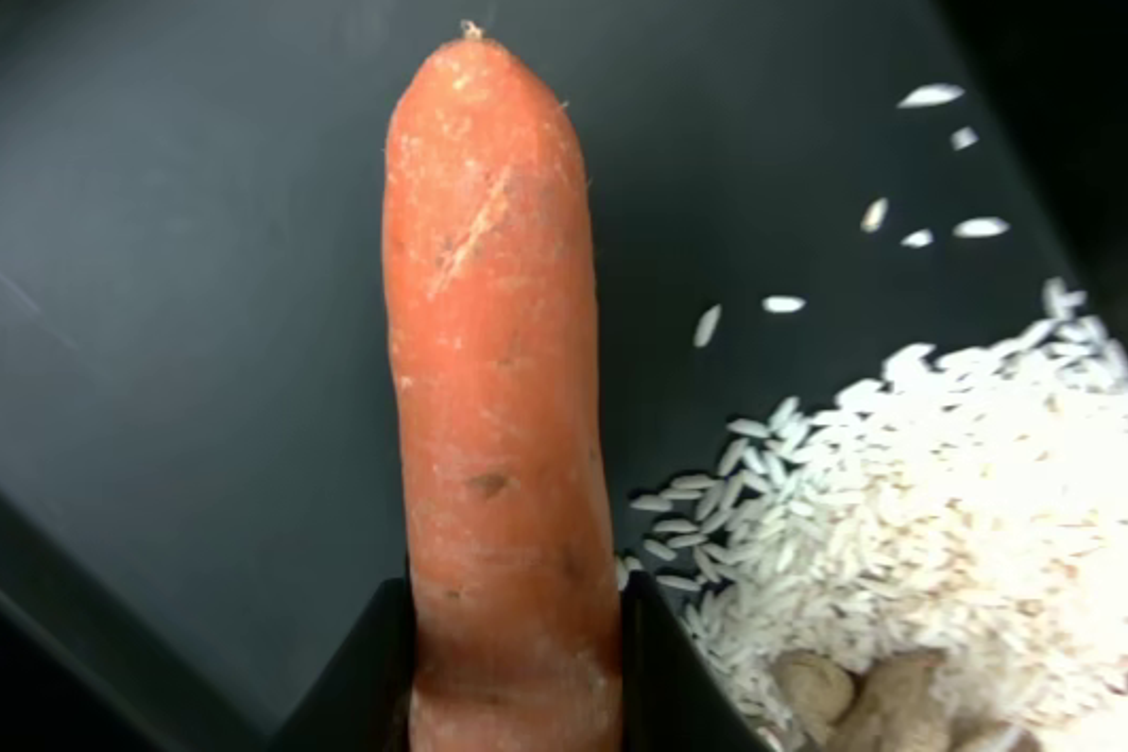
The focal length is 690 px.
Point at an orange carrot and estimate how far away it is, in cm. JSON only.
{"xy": [489, 277], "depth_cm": 7.4}
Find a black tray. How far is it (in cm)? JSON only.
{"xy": [117, 391], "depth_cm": 10.2}
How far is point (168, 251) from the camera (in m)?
0.097
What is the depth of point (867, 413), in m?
0.103
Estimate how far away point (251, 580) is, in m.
0.112
